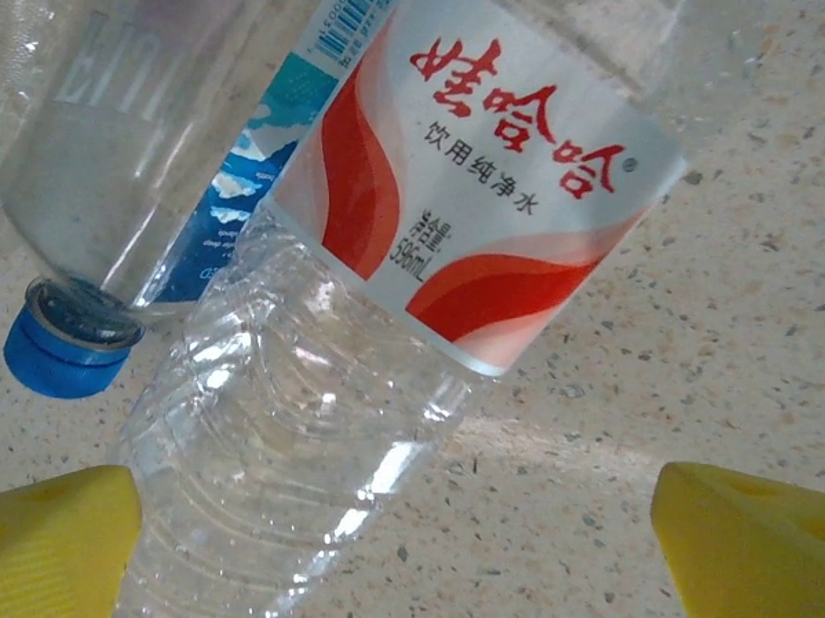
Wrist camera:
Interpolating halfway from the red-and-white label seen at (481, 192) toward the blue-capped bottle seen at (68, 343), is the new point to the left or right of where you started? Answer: left
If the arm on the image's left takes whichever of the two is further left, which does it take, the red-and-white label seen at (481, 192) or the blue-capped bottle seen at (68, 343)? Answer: the blue-capped bottle
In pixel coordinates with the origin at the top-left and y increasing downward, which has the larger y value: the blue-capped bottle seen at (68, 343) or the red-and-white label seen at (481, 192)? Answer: the blue-capped bottle
